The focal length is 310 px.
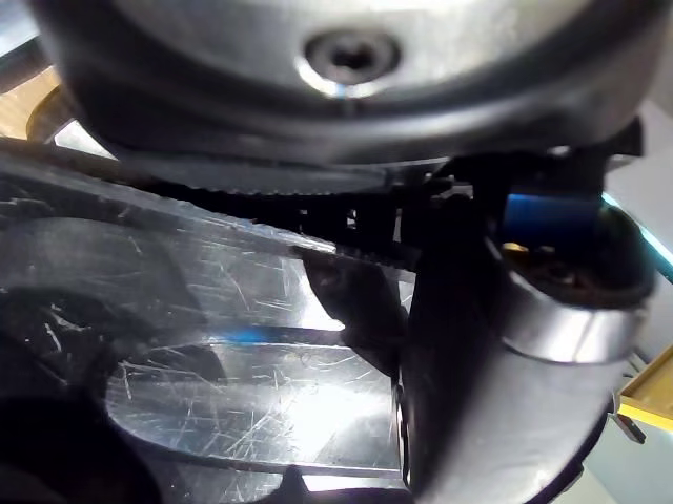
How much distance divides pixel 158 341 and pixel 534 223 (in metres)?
0.135

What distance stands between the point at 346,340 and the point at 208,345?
0.056m

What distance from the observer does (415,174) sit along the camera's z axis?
0.199ft

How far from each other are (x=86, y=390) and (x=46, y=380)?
0.049 ft

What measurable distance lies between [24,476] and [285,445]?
113mm

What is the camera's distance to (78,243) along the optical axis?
10.2cm

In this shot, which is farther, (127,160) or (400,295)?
(400,295)

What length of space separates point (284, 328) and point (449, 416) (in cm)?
7.0

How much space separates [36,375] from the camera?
0.126 metres

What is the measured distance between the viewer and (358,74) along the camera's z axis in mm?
44

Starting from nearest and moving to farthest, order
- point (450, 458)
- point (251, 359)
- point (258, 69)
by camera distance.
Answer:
point (258, 69) → point (450, 458) → point (251, 359)

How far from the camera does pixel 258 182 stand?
0.061 meters

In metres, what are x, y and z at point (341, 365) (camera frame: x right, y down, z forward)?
(-0.004, 0.040, 0.126)

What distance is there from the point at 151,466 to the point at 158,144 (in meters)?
0.163

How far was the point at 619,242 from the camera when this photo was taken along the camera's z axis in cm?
4.7

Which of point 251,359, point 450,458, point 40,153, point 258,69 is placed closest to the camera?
point 258,69

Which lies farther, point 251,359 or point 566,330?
point 251,359

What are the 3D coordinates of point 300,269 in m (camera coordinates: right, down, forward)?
(-0.017, 0.000, 0.104)

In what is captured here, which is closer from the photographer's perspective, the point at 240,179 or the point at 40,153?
the point at 240,179

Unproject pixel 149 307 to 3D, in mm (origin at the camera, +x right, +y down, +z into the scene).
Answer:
(-75, 14, 116)

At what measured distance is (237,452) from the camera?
5.79 inches

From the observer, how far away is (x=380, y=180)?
0.204 feet

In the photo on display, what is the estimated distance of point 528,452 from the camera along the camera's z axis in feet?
0.187
